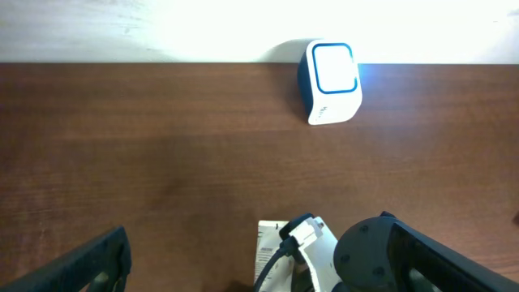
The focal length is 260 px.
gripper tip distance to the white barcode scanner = 39.2 centimeters
